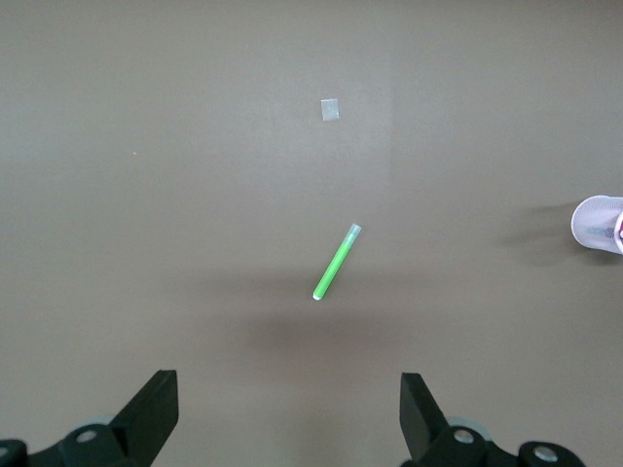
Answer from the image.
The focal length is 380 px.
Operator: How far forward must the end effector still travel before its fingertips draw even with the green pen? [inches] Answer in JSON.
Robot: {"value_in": 16.4}
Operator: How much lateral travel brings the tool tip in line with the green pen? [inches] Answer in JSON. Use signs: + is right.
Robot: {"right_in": 2.1}
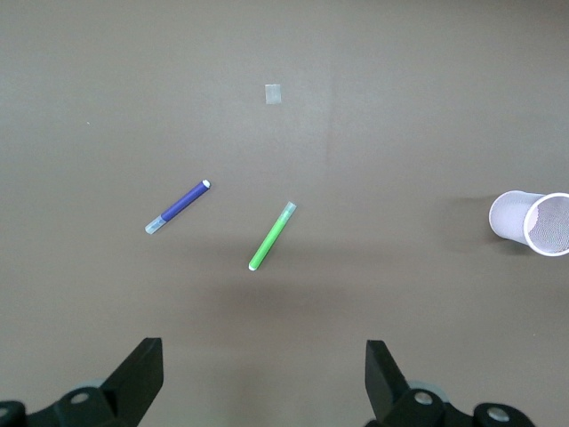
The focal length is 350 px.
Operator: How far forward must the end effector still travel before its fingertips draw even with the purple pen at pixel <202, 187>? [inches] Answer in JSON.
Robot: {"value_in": 16.0}
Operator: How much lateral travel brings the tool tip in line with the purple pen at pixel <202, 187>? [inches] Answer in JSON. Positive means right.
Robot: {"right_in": -5.1}
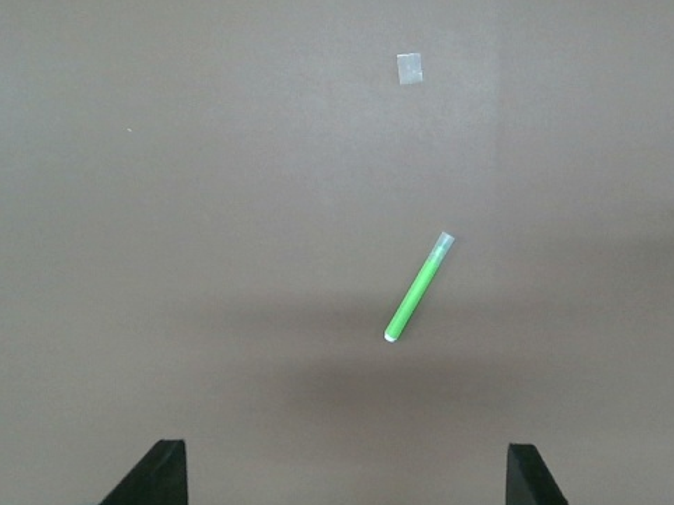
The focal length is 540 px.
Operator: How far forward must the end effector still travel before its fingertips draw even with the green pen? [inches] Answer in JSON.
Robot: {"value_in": 16.4}
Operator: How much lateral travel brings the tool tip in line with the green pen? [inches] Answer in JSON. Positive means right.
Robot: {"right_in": 2.0}
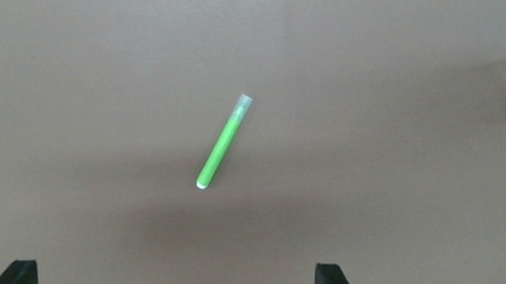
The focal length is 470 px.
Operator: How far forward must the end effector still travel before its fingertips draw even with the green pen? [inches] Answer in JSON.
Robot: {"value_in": 16.8}
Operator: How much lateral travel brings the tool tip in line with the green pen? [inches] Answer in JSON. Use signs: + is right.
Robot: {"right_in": 1.6}
